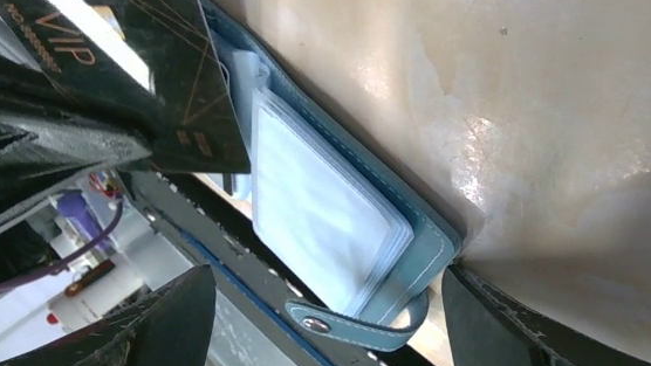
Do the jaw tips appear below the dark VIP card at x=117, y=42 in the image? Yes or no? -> Yes
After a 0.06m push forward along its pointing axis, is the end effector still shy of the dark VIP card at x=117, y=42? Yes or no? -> No
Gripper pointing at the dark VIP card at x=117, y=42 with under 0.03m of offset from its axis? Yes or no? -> No
